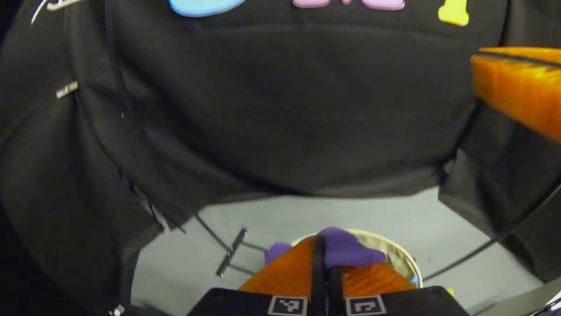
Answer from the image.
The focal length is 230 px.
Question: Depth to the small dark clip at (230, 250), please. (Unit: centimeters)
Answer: Estimated at 98.4 cm.

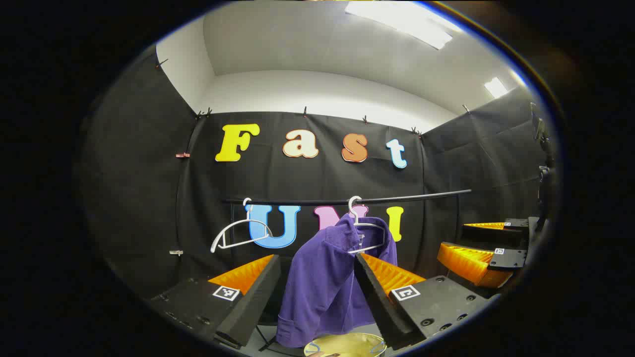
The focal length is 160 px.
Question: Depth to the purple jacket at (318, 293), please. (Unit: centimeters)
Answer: Estimated at 33.9 cm.

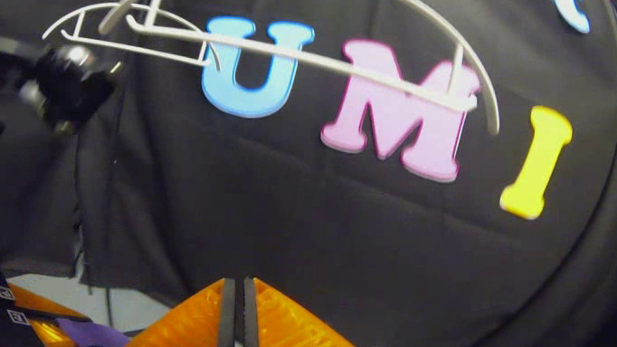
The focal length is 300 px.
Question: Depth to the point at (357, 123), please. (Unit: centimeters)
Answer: Estimated at 69.0 cm.

